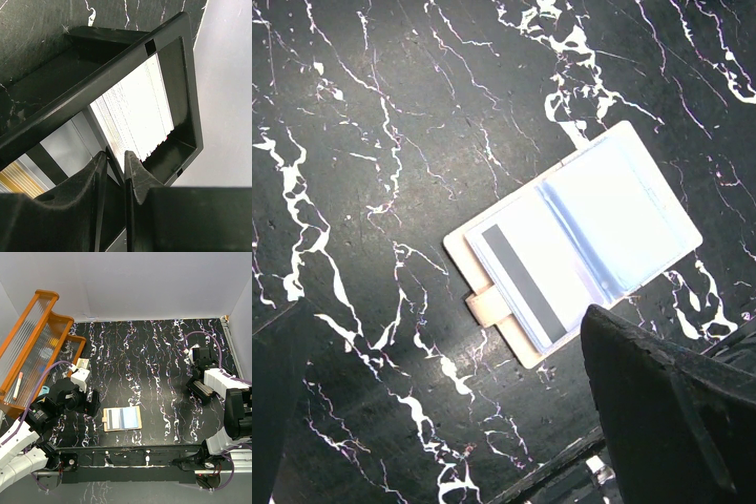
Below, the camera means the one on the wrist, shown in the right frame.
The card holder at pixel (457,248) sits 29.9 centimeters from the camera.
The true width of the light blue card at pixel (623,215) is 9.9 centimeters.
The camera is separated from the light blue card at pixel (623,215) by 31.2 centimeters.
